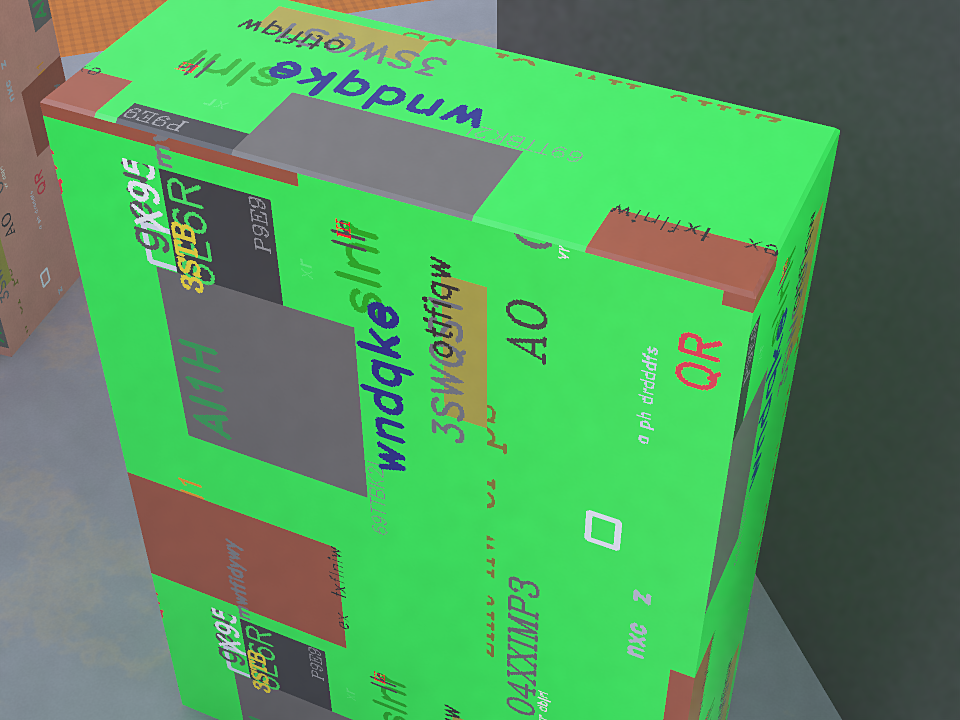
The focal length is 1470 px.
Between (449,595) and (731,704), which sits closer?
(449,595)

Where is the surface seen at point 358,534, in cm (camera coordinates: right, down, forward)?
(-2.8, 4.0, 34.0)

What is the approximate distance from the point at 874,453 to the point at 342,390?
14.7 cm

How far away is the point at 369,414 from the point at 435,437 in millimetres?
16

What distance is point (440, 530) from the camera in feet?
1.07

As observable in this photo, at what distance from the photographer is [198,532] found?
37.0 centimetres

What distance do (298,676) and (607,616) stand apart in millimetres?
110

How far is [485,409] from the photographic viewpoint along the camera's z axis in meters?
0.29

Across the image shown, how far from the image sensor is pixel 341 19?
0.32 metres

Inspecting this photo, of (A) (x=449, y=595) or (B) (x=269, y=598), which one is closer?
(A) (x=449, y=595)

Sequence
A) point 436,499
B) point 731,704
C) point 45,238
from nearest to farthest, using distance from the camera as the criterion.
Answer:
point 436,499, point 731,704, point 45,238

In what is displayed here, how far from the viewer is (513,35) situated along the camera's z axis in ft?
1.96

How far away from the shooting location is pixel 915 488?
1.178 ft

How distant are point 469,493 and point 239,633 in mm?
110

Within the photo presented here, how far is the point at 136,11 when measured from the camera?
251.1 cm

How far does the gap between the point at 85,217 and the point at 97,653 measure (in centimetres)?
18.5

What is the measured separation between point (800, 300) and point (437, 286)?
0.08 meters

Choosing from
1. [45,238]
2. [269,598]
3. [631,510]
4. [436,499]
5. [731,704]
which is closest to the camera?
[631,510]

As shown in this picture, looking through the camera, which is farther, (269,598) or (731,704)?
(731,704)

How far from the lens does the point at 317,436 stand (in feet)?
1.06

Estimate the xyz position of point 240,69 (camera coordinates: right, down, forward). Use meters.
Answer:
(-0.049, -0.060, 0.302)

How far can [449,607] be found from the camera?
0.34 metres

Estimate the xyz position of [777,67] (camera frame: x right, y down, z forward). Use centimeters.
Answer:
(7.8, -7.6, 38.2)
